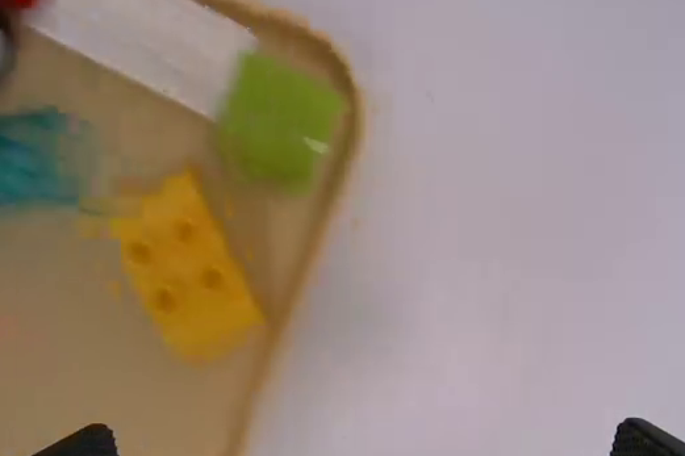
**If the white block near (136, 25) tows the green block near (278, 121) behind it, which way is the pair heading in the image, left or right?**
left

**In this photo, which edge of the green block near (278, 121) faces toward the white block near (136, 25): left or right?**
left

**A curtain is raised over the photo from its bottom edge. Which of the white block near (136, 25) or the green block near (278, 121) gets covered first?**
the green block

